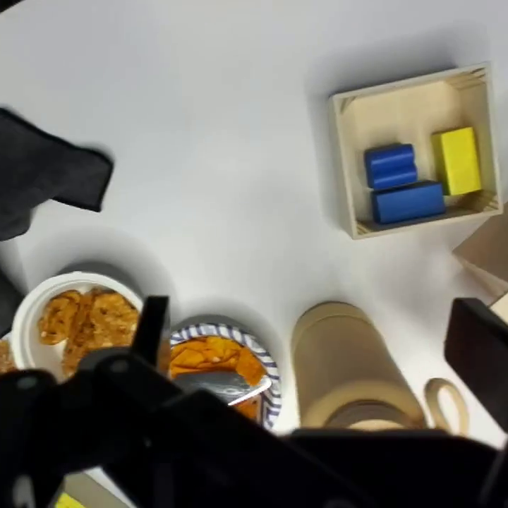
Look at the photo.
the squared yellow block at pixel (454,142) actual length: 2 in
